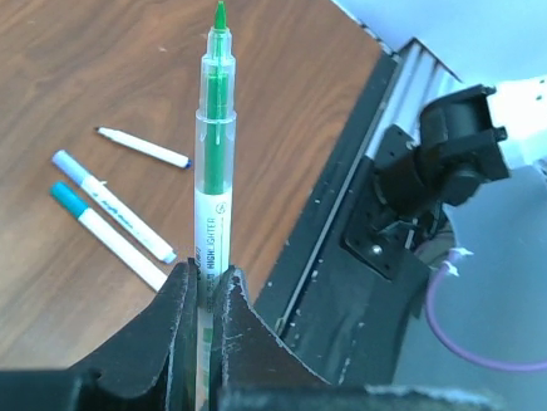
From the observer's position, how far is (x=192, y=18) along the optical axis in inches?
20.21

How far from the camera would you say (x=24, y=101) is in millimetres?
375

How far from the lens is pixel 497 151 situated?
1.387 ft

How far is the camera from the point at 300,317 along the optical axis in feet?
1.425

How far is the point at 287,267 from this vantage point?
0.453m

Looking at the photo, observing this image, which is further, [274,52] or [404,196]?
[274,52]

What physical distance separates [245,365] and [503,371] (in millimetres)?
550

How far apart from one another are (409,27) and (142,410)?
762mm

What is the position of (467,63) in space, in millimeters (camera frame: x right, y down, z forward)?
(281, -207, 727)

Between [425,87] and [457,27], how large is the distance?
9.5 cm

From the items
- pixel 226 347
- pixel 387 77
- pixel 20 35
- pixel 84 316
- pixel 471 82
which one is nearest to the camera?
pixel 226 347

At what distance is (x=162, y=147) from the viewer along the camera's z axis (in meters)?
0.430

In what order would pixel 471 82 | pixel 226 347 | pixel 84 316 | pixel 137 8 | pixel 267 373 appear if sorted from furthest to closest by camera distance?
1. pixel 471 82
2. pixel 137 8
3. pixel 84 316
4. pixel 226 347
5. pixel 267 373

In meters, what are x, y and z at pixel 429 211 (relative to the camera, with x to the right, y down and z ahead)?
(0.176, 0.007, 0.570)

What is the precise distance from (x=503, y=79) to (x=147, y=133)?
547 millimetres

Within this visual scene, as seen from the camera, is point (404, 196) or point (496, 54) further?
point (496, 54)

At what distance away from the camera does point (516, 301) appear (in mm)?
606

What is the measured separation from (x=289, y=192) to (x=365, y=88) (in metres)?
0.221

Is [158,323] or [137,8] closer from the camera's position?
[158,323]

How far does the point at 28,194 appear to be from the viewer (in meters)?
0.349

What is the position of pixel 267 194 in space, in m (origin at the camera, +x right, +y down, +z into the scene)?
(-0.006, -0.011, 0.474)

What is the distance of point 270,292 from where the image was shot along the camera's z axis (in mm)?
432

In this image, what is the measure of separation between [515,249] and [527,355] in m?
0.136
